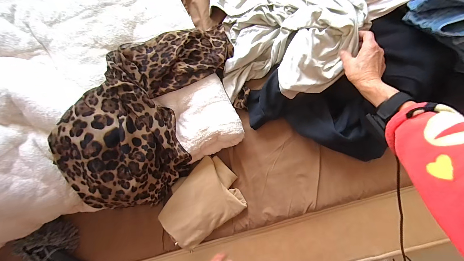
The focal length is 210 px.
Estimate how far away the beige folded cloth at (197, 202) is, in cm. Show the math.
Opposite edges: (168, 233), (234, 173)
True size ≈ 25.9 cm
Apparent size = √((234 - 168)² + (233 - 173)²) = 89 px
Depth = focal length · true size / apparent size = 210 · 25.9 / 89 = 61.1 cm
